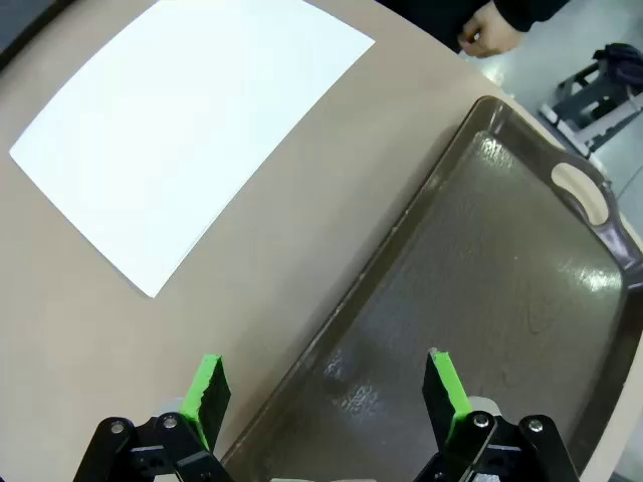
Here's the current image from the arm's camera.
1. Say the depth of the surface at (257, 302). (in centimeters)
24.4
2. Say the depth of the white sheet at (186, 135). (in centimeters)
25.9
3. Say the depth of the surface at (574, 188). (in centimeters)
29.9
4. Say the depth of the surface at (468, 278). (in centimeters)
26.7
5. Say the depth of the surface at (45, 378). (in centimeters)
20.7
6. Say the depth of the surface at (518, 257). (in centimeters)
27.9
